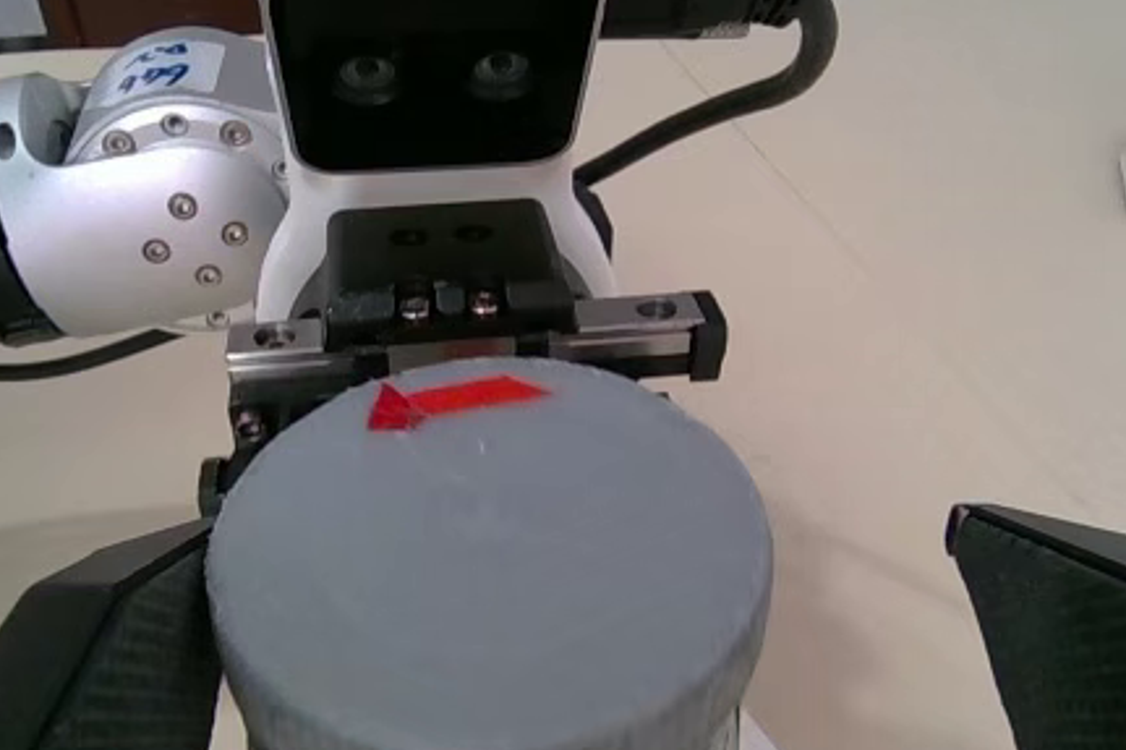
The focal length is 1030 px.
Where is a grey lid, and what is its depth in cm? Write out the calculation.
Pixel: (492, 618)
Edge pixels: (217, 637), (768, 545)
Span in pixels = sqrt((768 - 217)**2 + (637 - 545)**2) = 559 px
Physical span ~ 4.6 cm
Distance = focal length * physical span / span in pixels = 1030 * 4.6 / 559 = 8.5 cm
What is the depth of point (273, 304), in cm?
19.0
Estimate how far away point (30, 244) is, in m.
0.218
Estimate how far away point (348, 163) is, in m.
0.156
